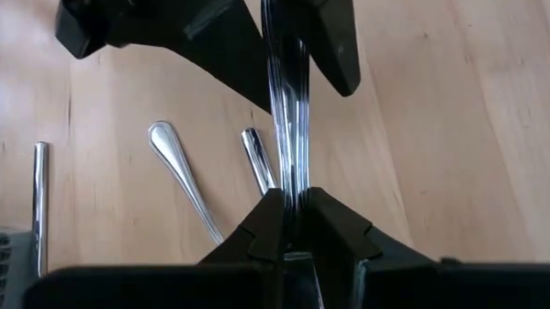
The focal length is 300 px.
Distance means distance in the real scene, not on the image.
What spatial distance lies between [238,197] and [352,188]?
0.069 meters

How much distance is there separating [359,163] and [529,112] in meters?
0.080

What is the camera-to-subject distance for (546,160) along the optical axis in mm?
138

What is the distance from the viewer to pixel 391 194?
15.8 centimetres

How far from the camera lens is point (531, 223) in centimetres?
13.7

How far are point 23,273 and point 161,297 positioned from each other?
0.285 metres

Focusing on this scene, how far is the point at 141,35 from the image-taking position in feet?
0.392

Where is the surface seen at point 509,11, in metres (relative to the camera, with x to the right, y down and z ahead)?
(0.116, -0.071, 0.149)

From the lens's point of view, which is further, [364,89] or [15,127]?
[15,127]

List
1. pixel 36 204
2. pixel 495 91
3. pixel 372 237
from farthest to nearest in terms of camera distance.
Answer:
pixel 36 204
pixel 495 91
pixel 372 237

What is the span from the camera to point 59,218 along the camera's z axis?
239 millimetres

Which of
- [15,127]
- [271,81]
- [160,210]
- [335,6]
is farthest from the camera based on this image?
[15,127]

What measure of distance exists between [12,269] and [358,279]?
11.14 inches

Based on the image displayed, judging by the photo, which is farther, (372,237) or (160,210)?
(160,210)

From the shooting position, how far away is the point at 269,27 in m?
0.116

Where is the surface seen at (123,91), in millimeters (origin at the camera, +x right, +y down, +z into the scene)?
(-120, -50, 230)

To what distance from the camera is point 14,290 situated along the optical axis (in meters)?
0.225

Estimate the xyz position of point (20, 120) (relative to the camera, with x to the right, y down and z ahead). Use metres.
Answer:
(-0.240, -0.032, 0.271)

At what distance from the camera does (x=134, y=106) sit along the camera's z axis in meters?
0.224

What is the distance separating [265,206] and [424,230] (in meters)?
0.102

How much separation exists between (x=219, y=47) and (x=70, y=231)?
0.209 m

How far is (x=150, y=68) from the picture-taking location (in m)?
0.223

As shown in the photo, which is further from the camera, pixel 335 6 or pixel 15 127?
pixel 15 127
